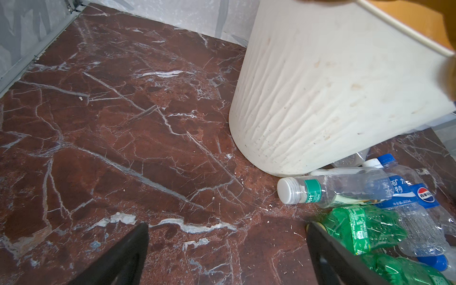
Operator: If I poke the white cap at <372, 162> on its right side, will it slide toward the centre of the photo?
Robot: yes
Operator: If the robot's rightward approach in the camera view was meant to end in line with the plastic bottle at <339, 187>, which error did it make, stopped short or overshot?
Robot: stopped short
